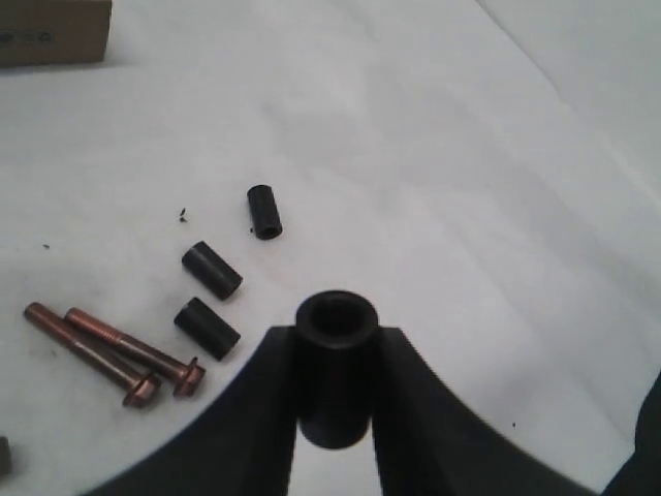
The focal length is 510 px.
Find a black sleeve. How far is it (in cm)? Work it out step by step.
Pixel: (336, 389)
Endpoints: (337, 290), (337, 448)
Span in pixels = 448 - 290 = 158 px
Real span ~ 3.5 cm
Distance from the camera = focal length * real span / span in pixels = 510 * 3.5 / 158 = 11.3 cm
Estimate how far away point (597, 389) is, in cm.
38.8
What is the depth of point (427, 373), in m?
0.094
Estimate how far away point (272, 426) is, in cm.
7.8
